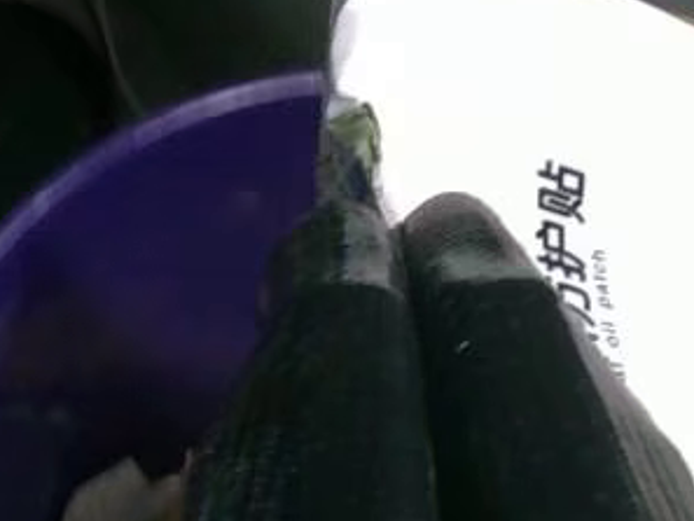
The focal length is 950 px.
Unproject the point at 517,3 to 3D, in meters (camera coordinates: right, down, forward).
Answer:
(0.025, -0.038, 0.138)

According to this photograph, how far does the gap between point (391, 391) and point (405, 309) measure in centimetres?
1.0

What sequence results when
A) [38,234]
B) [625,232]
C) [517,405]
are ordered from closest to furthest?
[517,405], [625,232], [38,234]

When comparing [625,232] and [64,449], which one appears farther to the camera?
[64,449]

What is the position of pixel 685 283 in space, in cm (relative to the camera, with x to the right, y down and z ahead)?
(4.5, 0.3, 12.7)

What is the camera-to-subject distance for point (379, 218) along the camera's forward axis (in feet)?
0.294

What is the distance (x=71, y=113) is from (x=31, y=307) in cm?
65.1

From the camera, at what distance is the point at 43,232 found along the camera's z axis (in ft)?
0.879

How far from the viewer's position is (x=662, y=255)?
5.03 inches

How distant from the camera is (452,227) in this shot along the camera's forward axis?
0.086 m

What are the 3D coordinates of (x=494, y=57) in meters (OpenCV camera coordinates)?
(0.021, -0.029, 0.132)

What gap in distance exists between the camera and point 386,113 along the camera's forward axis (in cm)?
11.7

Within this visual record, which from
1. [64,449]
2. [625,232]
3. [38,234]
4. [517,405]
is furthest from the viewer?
[64,449]

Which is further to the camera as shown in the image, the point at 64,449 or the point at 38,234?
the point at 64,449

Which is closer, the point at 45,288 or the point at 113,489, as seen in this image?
the point at 45,288

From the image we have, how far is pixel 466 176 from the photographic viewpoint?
11.9 centimetres

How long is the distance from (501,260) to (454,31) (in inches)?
2.45

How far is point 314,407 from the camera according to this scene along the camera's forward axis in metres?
0.062

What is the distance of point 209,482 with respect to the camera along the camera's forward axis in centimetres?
6.3

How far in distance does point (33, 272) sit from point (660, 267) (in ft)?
0.650

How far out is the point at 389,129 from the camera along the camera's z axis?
0.381 feet

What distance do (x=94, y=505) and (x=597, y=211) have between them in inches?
11.49
